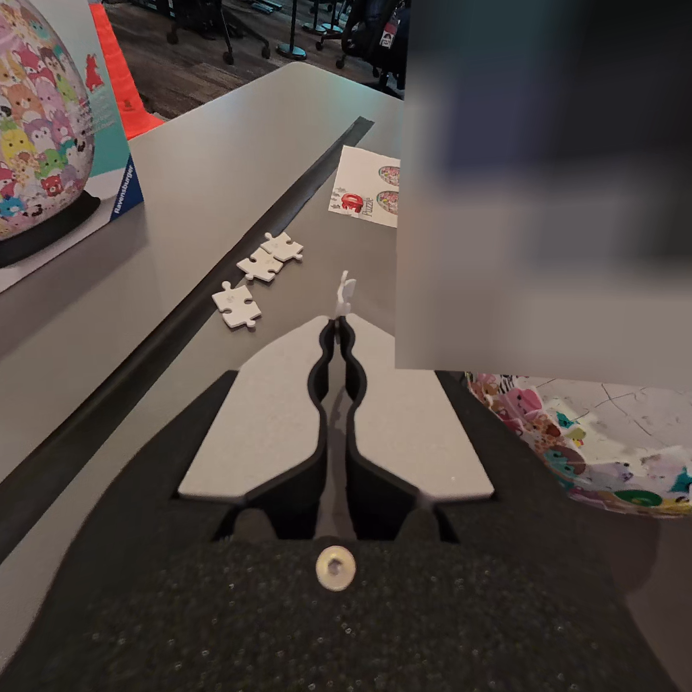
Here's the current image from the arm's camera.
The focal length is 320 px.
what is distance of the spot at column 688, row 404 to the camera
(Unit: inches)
The depth is 4.2in.
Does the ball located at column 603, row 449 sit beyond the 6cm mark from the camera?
Yes.
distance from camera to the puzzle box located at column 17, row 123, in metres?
The depth is 0.163m.
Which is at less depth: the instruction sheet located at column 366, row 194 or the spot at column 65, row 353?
The spot at column 65, row 353 is the nearer one.
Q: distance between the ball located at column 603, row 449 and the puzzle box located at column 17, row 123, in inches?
Estimated: 12.2in.
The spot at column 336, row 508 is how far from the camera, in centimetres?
It's 16.6cm away.
